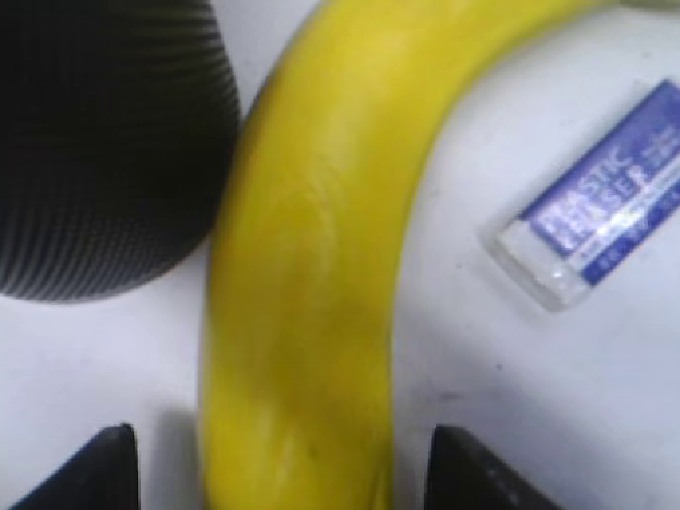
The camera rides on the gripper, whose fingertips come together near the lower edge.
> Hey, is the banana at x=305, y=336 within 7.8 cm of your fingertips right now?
Yes
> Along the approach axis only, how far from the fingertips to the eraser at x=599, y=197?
3.1 cm
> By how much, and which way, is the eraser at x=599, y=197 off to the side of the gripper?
Right 6.3 cm
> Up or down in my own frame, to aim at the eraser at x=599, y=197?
Up
